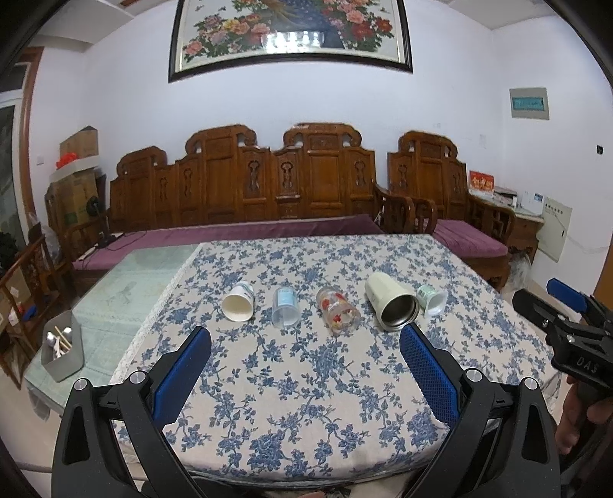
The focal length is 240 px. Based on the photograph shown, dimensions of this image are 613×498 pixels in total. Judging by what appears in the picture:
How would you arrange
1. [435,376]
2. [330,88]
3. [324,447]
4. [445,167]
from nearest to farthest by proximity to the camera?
1. [435,376]
2. [324,447]
3. [330,88]
4. [445,167]

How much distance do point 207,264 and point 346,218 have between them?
0.98 metres

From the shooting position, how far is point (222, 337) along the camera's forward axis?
0.45 m

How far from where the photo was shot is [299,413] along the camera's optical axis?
0.998 ft

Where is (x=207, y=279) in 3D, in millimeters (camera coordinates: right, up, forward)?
(-293, -58, 657)

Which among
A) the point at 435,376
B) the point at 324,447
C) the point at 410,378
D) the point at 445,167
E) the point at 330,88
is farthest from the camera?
the point at 445,167

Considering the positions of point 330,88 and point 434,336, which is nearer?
point 434,336

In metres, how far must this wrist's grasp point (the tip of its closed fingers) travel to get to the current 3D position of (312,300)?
0.44

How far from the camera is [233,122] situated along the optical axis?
1.38 meters

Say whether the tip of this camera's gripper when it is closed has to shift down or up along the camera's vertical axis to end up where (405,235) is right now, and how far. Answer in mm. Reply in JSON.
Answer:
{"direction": "up", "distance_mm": 143}

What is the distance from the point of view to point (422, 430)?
0.833 ft

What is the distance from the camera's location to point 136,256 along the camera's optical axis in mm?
822

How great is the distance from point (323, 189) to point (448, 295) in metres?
1.14

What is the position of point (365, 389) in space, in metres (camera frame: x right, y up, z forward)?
(0.098, -0.213, 0.339)

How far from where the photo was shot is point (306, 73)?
1.25 m

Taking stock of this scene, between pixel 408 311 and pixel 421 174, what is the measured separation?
4.604 feet

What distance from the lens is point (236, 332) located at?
1.533 feet

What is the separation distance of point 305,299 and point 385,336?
0.707 feet

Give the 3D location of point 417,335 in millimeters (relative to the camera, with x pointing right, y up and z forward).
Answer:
(52, -35, 99)

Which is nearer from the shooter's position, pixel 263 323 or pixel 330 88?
pixel 263 323

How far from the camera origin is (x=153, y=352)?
390 millimetres

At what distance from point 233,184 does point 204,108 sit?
0.64m

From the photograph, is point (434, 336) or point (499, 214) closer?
point (434, 336)

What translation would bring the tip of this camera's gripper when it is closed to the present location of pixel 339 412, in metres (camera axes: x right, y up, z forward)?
(0.051, -0.197, 0.173)

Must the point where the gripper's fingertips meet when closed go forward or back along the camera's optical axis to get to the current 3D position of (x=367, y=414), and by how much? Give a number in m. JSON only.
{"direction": "forward", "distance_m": 0.164}

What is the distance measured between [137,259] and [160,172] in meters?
0.98

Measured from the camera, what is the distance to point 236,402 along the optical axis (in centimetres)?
31.7
